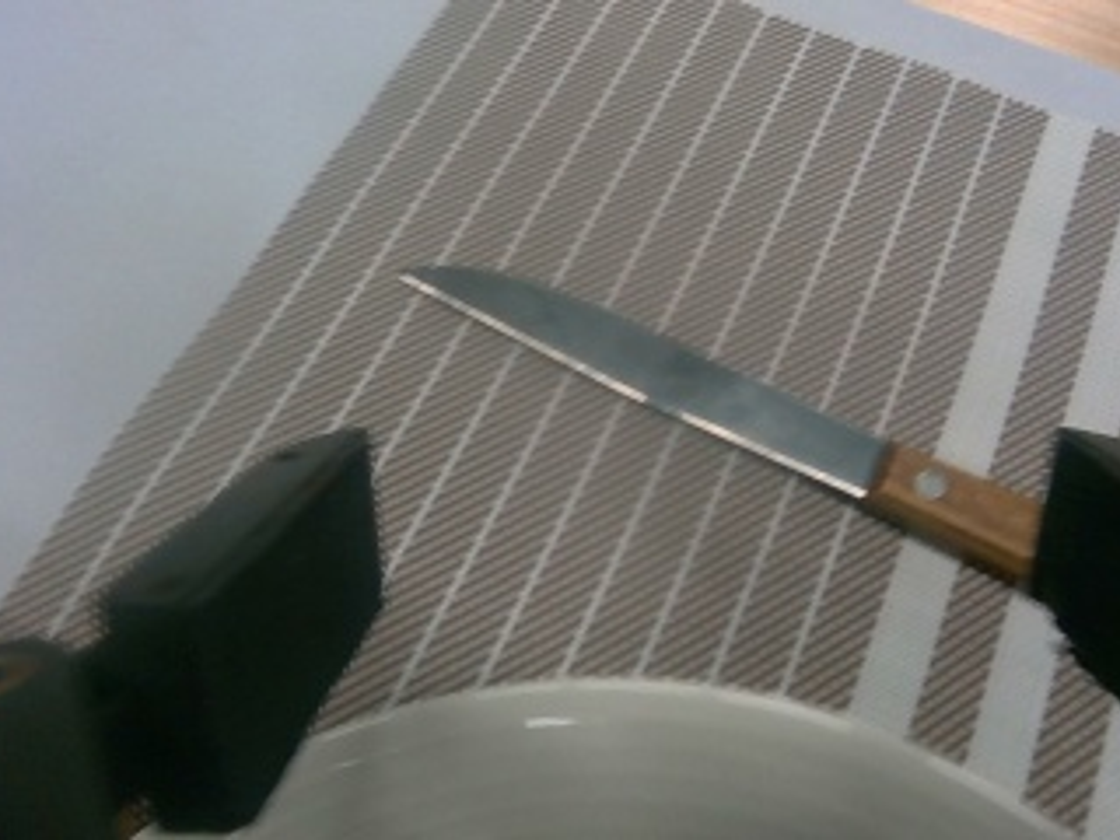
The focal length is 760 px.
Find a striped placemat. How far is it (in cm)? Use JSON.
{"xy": [684, 173], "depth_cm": 18.0}
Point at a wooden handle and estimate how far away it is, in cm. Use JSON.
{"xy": [964, 512], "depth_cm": 14.2}
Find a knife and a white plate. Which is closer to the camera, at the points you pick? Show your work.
Knife: at (719, 411), depth ≈ 15.8 cm
White plate: at (631, 764), depth ≈ 10.4 cm
Compare the depths: 10.4 < 15.8
Closer: white plate
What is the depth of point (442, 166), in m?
0.180
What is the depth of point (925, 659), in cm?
14.3
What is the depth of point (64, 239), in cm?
17.1
